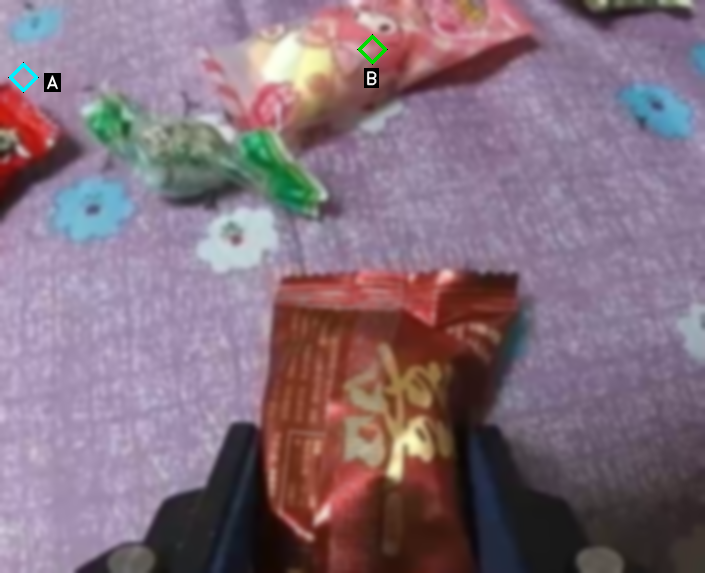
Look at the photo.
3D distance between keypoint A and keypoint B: 116 mm
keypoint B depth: 159 mm
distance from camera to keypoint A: 181 mm
